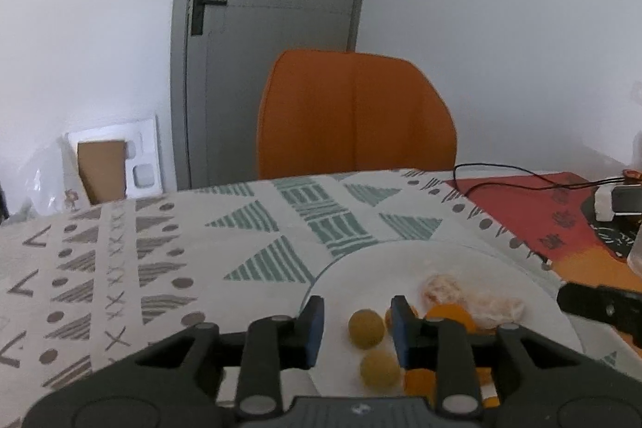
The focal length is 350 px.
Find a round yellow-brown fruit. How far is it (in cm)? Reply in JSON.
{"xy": [367, 330], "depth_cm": 22.9}
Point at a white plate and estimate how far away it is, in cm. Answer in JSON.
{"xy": [377, 273], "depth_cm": 27.3}
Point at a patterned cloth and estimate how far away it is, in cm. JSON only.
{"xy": [91, 286], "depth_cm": 23.2}
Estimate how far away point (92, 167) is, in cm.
117.9
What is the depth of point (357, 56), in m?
0.738
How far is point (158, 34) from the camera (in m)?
1.116
